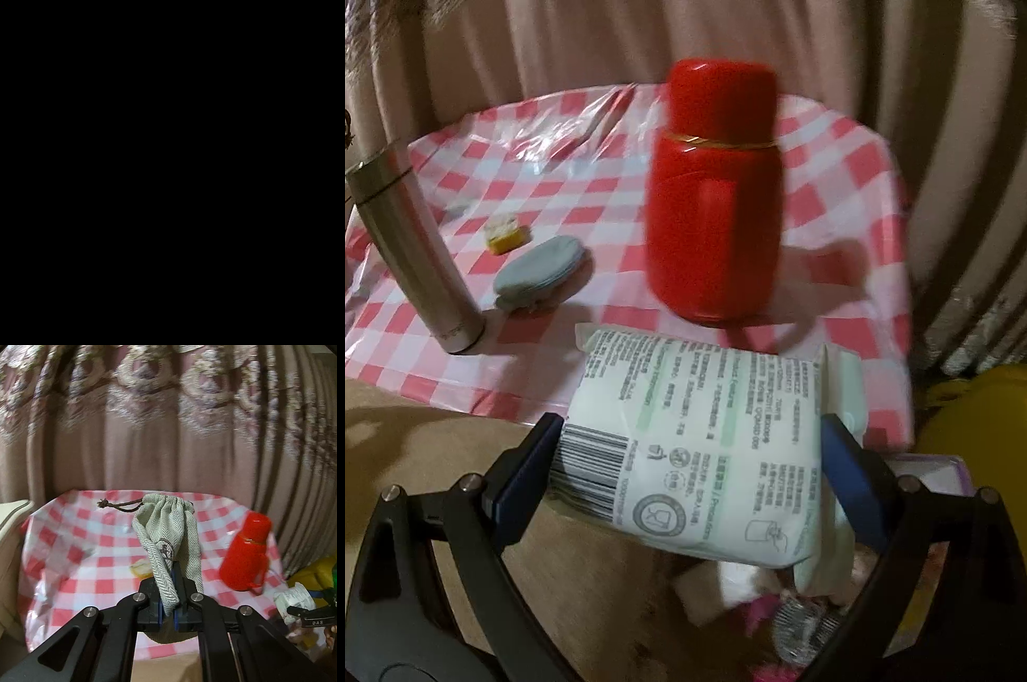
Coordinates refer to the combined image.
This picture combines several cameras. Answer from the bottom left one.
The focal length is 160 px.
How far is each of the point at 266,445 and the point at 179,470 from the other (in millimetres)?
442

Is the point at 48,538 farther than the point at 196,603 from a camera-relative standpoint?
Yes

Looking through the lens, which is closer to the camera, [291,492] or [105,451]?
[105,451]

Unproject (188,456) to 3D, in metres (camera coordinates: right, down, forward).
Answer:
(0.094, -0.259, 0.691)

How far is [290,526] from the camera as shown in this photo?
838mm

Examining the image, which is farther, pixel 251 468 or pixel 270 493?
pixel 270 493

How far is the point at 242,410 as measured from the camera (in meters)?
0.544

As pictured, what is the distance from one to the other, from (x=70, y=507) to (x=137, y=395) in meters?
0.515

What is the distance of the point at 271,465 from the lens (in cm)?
62.4

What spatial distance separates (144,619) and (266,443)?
794 mm

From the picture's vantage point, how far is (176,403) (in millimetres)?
556

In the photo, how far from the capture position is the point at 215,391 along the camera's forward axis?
509 mm

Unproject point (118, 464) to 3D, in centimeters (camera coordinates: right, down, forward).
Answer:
(-20.2, -20.2, 61.4)

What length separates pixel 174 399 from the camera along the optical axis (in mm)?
545

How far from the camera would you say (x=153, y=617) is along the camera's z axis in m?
0.065

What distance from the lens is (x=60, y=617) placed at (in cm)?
25.0

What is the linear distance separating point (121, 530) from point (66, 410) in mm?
558
